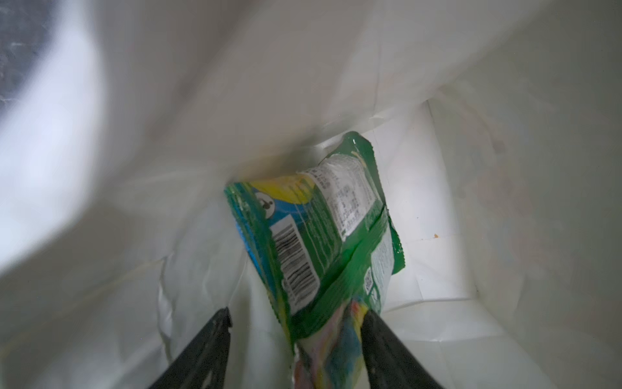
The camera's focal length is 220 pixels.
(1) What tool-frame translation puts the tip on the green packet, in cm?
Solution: right by 0.7 cm, then up by 3.3 cm, then forward by 1.3 cm
